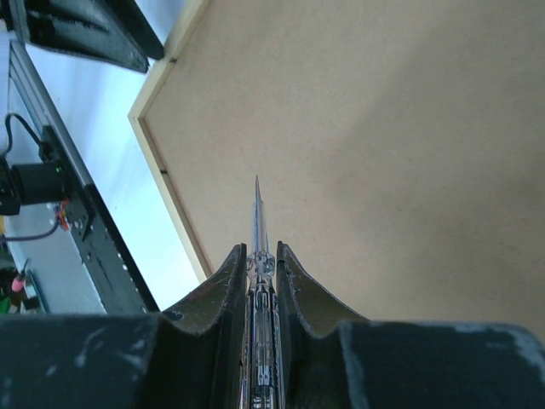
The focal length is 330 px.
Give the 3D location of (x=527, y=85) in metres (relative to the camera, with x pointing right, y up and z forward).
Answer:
(0.104, 0.049, 0.134)

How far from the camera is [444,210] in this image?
0.534 ft

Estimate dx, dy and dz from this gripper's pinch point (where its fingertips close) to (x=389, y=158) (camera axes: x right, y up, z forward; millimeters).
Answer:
(66, 46, 28)

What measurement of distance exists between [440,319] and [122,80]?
375 millimetres

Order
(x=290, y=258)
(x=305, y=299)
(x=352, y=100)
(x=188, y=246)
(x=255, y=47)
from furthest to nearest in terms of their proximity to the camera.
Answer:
(x=188, y=246) > (x=255, y=47) > (x=352, y=100) > (x=290, y=258) > (x=305, y=299)

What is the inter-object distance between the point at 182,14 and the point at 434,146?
22.6cm

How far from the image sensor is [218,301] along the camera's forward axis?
0.288ft

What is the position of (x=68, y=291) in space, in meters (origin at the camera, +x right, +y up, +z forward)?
(-0.385, -0.160, 0.624)

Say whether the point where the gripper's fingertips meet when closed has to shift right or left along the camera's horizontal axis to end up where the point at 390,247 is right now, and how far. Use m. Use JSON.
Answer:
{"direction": "right", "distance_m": 0.069}

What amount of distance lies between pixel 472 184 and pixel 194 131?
0.215 m

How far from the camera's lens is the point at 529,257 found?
14.3 cm

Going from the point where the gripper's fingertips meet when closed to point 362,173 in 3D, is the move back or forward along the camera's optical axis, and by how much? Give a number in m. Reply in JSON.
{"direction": "forward", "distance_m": 0.040}

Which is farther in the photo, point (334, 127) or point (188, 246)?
point (188, 246)

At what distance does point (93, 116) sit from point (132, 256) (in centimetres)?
19.0

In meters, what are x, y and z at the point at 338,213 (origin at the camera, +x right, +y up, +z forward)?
(0.040, -0.004, 0.204)

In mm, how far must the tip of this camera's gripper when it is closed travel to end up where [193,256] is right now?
178

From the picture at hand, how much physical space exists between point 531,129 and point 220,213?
0.701 feet

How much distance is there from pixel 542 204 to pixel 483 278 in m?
0.042

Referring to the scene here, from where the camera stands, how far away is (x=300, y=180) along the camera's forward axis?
0.219 m

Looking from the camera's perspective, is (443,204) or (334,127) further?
(334,127)

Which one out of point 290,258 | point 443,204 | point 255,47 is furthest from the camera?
point 255,47

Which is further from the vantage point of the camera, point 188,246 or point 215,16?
point 188,246

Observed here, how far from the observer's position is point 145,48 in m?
0.271

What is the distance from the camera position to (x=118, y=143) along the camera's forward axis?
396mm

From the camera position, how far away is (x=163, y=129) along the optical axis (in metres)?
0.319

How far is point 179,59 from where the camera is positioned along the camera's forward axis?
28.6 centimetres

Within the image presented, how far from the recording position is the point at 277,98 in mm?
221
